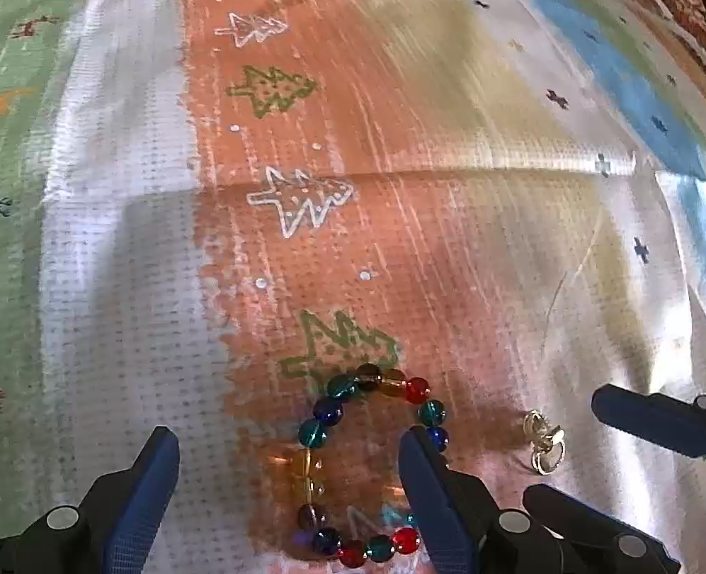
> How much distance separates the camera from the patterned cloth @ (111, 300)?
13 centimeters.
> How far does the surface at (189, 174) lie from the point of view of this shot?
16 centimeters.
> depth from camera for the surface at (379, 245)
17 centimeters.
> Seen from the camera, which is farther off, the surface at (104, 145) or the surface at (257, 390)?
The surface at (104, 145).
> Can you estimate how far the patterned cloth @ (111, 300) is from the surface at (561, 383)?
18 centimeters.
